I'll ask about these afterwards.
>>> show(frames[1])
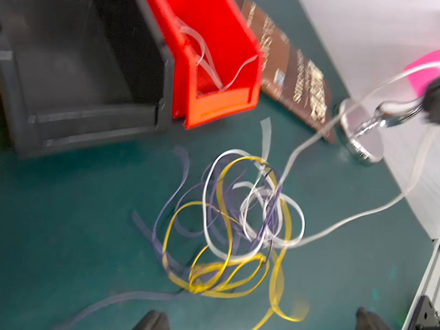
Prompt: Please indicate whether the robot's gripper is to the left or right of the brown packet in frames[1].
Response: Left

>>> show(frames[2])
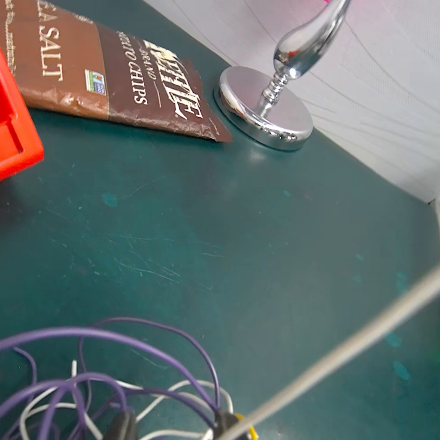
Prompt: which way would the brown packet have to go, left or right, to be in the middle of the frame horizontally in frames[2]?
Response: Right

